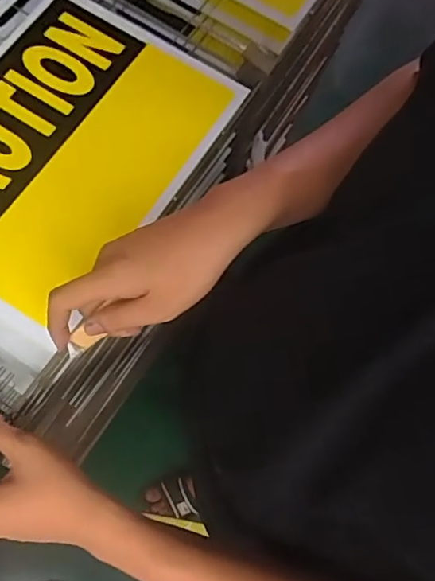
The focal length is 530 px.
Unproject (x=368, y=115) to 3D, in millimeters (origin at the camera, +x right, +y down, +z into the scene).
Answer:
(111, -132, 456)

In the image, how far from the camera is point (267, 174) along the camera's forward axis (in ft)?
1.35

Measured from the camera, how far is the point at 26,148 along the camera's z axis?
52.2cm

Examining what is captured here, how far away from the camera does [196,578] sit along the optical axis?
0.35m

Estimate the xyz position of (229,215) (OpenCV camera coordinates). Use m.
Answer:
(0.004, -0.050, 0.386)

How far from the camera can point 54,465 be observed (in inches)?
14.74

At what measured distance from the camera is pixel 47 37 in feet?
1.91

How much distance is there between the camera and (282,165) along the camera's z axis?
42.3cm

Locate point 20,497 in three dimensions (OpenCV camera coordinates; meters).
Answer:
(-0.149, 0.156, 0.362)

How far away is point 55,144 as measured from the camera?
0.54 m

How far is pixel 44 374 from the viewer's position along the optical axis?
0.44 m

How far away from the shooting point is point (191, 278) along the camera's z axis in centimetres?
38.3
